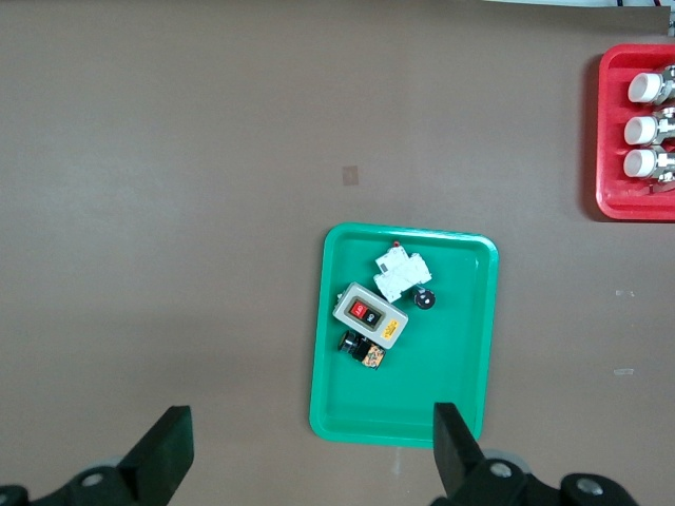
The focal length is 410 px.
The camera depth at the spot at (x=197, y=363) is 635 mm.
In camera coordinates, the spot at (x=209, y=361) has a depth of 635 mm.
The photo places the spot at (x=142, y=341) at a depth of 632 mm.
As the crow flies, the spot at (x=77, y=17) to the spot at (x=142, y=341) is 501 mm.
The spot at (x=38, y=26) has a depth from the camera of 612 mm.
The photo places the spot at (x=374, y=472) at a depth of 646 mm.
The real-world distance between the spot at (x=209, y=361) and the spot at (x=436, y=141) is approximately 490 mm.
